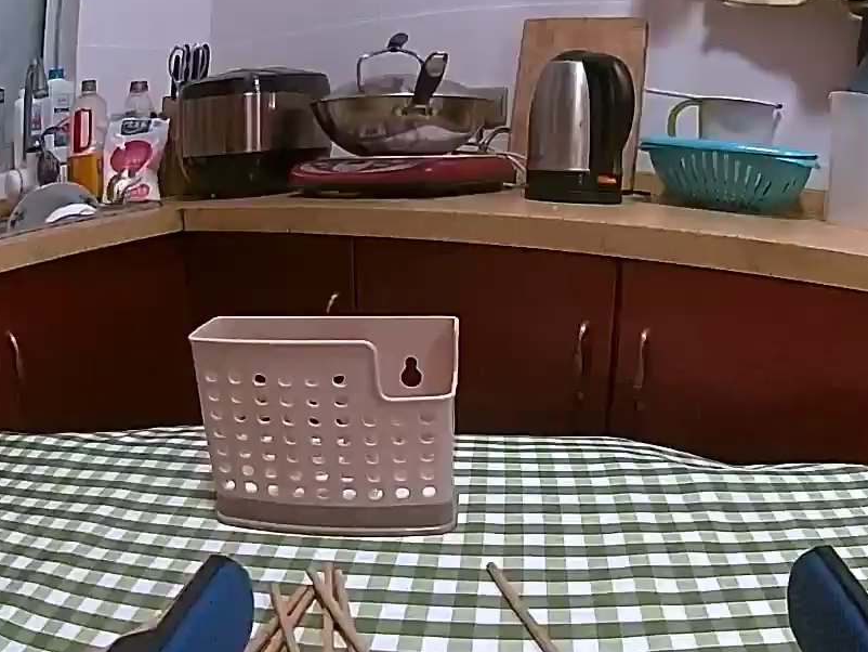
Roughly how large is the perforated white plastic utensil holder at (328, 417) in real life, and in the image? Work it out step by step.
True span ≈ 15.9 cm
Edge pixels: (323, 316), (323, 531)
Span in pixels = 531 - 316 = 215 px
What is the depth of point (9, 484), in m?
0.484
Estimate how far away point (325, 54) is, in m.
1.447
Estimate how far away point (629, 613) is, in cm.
39.6
